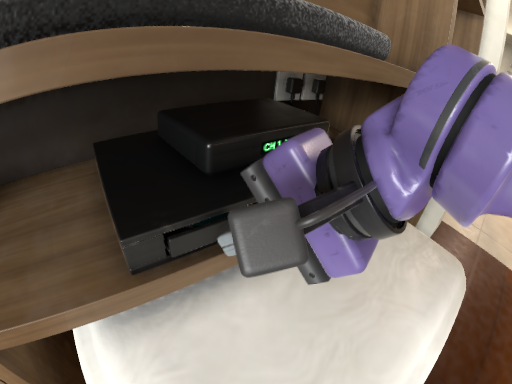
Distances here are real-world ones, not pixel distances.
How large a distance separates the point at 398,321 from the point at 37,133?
0.609 m

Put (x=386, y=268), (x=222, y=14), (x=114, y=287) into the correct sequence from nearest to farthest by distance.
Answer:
(x=222, y=14)
(x=114, y=287)
(x=386, y=268)

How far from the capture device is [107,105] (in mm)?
383

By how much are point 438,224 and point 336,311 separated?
1.130m

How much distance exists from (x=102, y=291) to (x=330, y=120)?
68.8 centimetres

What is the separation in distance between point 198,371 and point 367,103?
0.654m

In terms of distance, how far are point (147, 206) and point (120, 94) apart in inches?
10.50

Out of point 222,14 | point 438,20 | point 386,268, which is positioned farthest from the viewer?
point 438,20

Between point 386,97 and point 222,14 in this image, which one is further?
point 386,97

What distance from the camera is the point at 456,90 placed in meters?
0.076

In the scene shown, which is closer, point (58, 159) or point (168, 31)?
point (168, 31)

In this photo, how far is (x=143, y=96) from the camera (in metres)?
0.417

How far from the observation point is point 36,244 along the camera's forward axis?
0.746 feet

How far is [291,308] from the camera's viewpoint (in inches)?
10.96

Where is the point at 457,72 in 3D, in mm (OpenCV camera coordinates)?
(83, -49, 77)

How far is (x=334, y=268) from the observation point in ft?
0.516

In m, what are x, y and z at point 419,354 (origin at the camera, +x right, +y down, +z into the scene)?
(0.209, 0.207, 0.241)

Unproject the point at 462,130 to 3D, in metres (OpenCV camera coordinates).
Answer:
(0.080, -0.024, 0.076)

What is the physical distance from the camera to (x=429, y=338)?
0.855ft

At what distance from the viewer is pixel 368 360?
226 mm

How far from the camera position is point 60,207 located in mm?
289

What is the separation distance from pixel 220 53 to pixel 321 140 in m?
0.090

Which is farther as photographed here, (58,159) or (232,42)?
(58,159)
